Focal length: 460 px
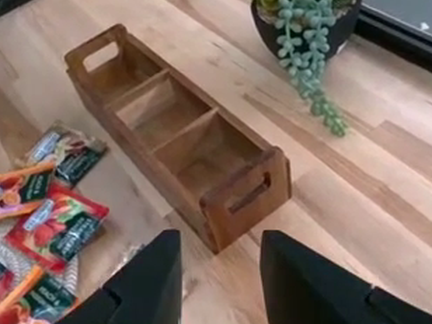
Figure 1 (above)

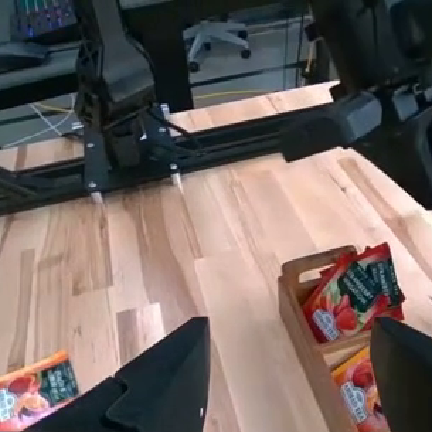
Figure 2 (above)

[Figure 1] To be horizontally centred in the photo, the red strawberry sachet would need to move right.
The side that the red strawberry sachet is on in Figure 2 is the right.
